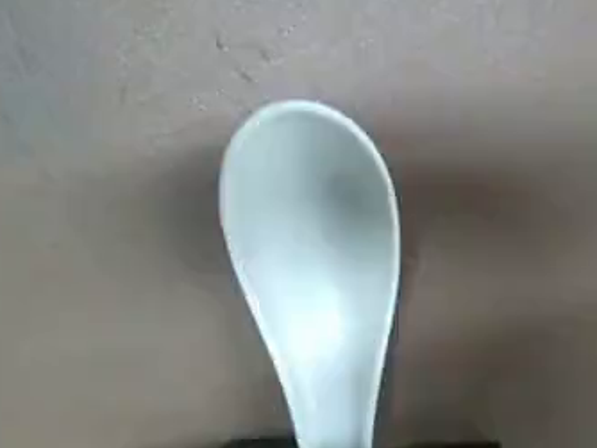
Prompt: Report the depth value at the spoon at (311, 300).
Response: 15.1 centimeters

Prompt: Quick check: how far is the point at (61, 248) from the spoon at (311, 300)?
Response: 5.8 centimeters

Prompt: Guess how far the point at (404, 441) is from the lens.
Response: 16.1 centimeters

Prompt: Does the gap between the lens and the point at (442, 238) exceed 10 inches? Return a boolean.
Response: false

